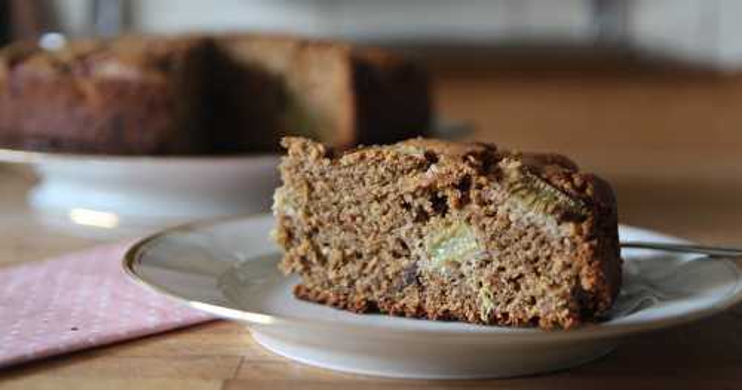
How far does the slice of cake extend at its longest, in cm? Round it. Say it as you would aloud.
=> Eleven centimetres.
What distance is the slice of cake from the camera at, in cm? Round it. Say it as you would aloud.
=> Forty-nine centimetres.
Width across the slice of cake, please. [cm] Round it. Say it as you would aloud.
=> Five centimetres.
